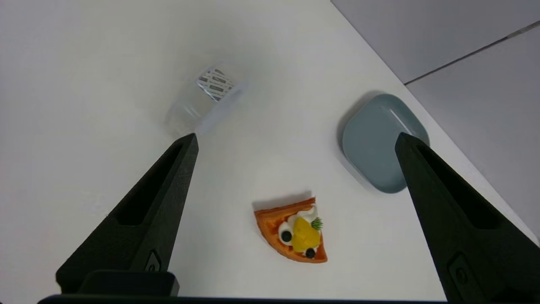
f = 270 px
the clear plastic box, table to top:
100 mm
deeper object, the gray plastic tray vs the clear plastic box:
The gray plastic tray
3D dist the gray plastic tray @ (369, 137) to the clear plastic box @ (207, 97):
268 mm
